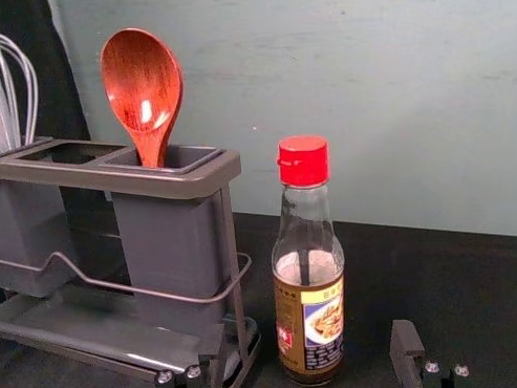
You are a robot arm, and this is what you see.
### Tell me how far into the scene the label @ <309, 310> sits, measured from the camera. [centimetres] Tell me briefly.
The camera sees the label @ <309, 310> at a depth of 26.2 cm.

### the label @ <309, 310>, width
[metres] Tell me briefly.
The physical width of the label @ <309, 310> comes out to 0.044 m.

